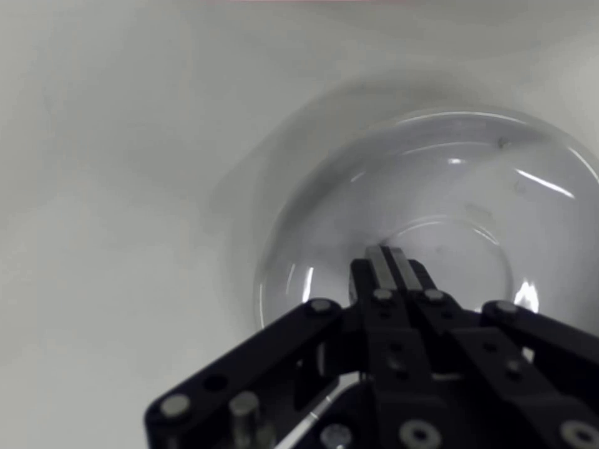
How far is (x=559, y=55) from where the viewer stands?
161 mm

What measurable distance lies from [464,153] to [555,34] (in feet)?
0.175

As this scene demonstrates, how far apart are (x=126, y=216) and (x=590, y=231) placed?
0.187 m

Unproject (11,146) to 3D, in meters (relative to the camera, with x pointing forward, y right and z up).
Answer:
(0.166, -0.112, 0.030)

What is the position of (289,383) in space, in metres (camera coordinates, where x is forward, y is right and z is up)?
(0.104, -0.002, -0.039)

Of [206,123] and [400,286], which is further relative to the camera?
[206,123]

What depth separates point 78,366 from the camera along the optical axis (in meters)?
0.186

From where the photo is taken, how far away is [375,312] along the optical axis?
11.3 cm

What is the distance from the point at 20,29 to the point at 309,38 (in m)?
0.107

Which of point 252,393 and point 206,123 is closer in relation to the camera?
point 252,393

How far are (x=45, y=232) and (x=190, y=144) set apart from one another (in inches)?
2.76

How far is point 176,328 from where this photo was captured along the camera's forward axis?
0.182 m

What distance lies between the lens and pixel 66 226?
17.3cm

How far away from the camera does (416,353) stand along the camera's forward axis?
0.092m

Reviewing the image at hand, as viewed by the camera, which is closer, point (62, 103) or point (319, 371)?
point (319, 371)

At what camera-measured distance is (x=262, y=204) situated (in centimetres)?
17.1

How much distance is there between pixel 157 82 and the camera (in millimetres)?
162

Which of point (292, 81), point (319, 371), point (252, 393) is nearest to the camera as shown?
point (252, 393)

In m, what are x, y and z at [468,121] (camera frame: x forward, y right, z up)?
(0.164, 0.065, 0.039)

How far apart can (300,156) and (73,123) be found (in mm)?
88

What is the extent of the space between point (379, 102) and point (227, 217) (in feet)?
0.245

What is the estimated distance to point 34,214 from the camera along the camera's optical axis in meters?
0.172

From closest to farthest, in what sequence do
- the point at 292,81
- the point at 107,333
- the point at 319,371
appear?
1. the point at 319,371
2. the point at 292,81
3. the point at 107,333
